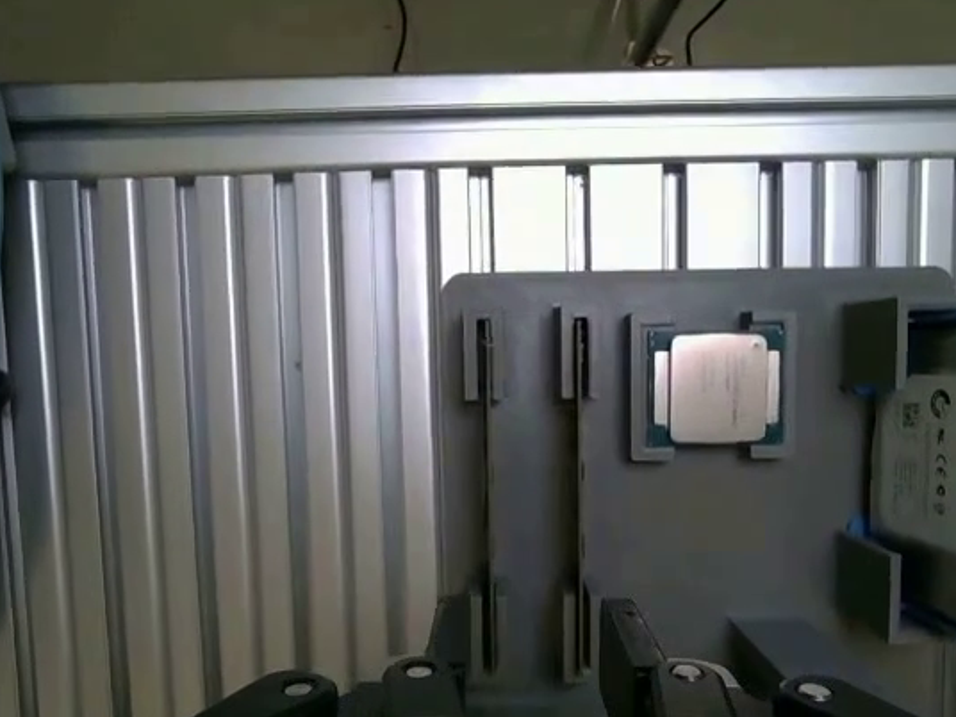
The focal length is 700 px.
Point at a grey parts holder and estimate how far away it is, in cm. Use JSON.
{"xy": [712, 534], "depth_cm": 28.8}
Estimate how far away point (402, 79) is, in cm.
28.4
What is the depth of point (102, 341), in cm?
29.3
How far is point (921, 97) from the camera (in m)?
0.28
